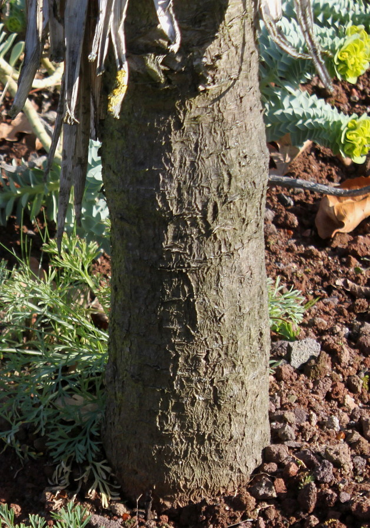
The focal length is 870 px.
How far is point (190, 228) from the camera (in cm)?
71.3
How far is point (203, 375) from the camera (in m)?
0.763
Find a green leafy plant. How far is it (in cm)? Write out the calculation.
Pixel: (286, 309)
Edges: (278, 276), (293, 340)
Size in pixels = sqrt((293 - 278)^2 + (340 - 276)^2) = 66 px
Physical size: about 7.4 cm
Distance from the camera = focal length * physical size / size in pixels = 870 * 7.4 / 66 = 97.5 cm
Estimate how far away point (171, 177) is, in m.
0.695
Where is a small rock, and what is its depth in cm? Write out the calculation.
Pixel: (303, 351)
Edges: (290, 361), (317, 341)
Size in pixels = sqrt((317 - 290)^2 + (361 - 341)^2) = 34 px
Physical size: about 3.7 cm
Distance from the camera = focal length * physical size / size in pixels = 870 * 3.7 / 34 = 94.7 cm
